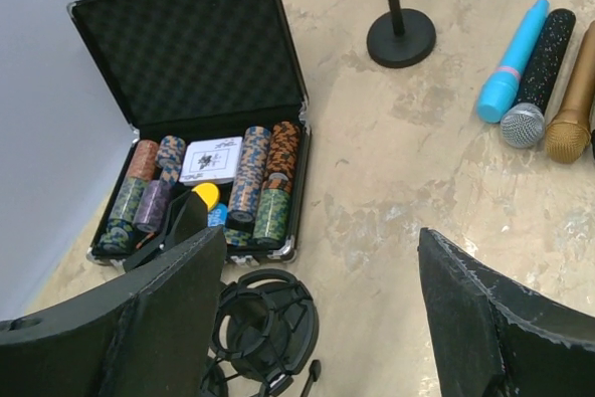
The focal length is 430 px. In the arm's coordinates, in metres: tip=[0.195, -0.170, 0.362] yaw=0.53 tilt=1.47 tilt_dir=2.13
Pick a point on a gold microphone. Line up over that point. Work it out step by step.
Gold microphone: at (567, 136)
Spot straight below the gripper: (433, 393)
Gap right in the image ≈ 0.186 m
Gap up in the image ≈ 0.248 m
Image right, in the arm's axes = (cos(yaw), sin(yaw)) = (cos(0.53), sin(0.53)) = (0.863, 0.506)
Image up, in the arm's axes = (-sin(yaw), cos(yaw)) = (-0.506, 0.863)
Move = gap right × image right + gap up × image up = 0.186 × (0.863, 0.506) + 0.248 × (-0.506, 0.863) = (0.035, 0.308) m
Goal = tip + move = (0.195, -0.170) + (0.035, 0.308) = (0.230, 0.138) m
Distance to move = √(0.035² + 0.308²) = 0.310 m
Lined up to begin with (within 0.02 m)? 0.310 ≥ 0.02, so no
